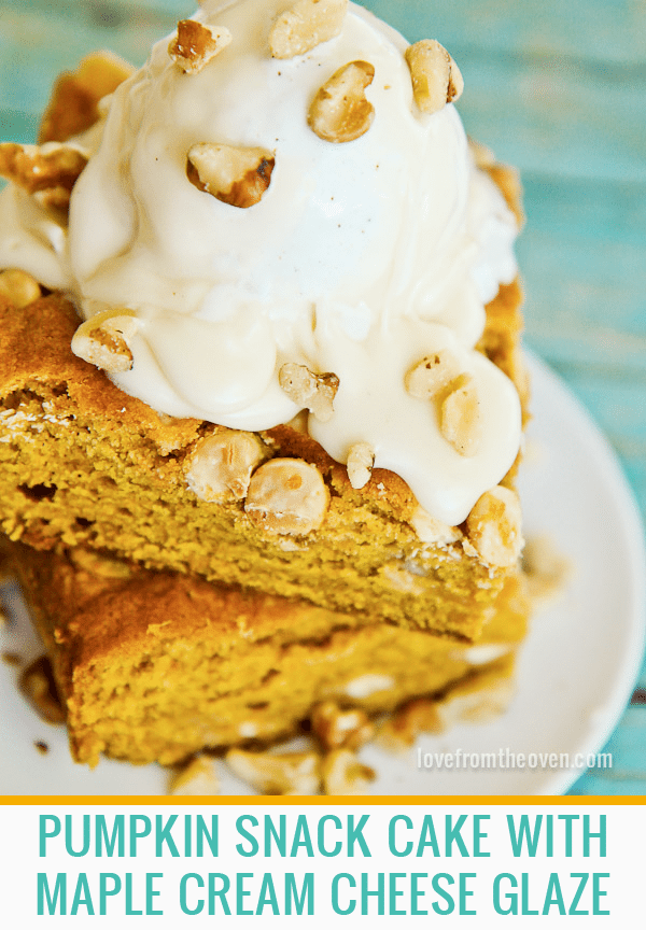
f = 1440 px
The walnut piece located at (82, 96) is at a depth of 20.7 cm.
